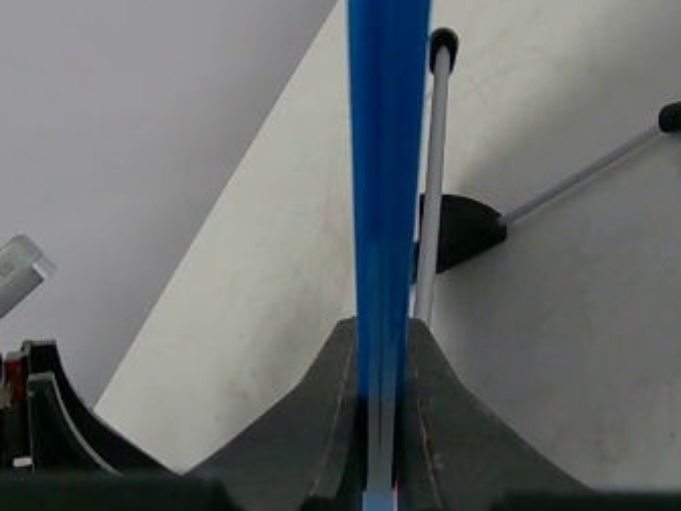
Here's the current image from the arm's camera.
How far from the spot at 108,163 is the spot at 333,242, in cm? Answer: 32.9 cm
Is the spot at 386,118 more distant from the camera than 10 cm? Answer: no
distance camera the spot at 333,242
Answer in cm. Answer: 50.7 cm
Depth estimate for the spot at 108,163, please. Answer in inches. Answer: 29.4 in
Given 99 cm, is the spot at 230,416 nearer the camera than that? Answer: yes
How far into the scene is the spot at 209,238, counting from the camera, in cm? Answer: 72.0 cm
